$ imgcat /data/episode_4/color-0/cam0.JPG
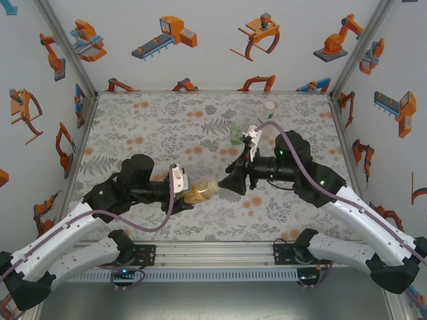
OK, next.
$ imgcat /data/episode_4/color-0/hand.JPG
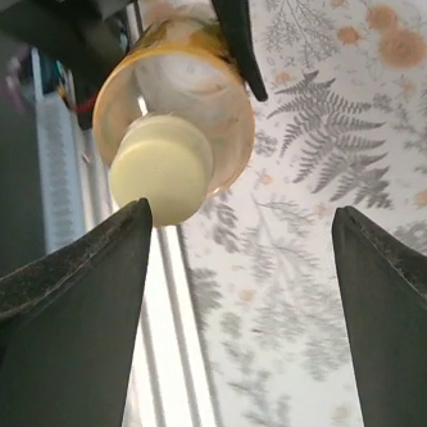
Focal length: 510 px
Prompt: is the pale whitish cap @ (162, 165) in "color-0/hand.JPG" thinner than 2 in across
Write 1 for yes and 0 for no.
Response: 1

